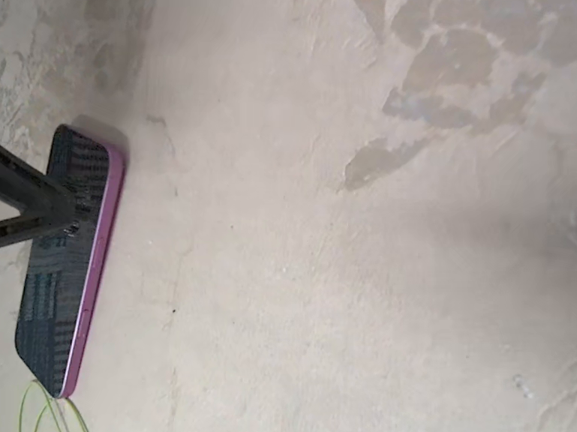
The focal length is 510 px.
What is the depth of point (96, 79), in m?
0.310
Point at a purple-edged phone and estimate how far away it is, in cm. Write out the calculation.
Location: (85, 163)
Opposite edges: (43, 386), (91, 138)
Apparent span = sqrt((91 - 43)**2 + (386 - 138)**2) = 253 px
Real span ~ 14.8 cm
Distance = focal length * real span / apparent span = 510 * 14.8 / 253 = 29.8 cm
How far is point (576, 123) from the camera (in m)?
0.147
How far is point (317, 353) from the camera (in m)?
0.199
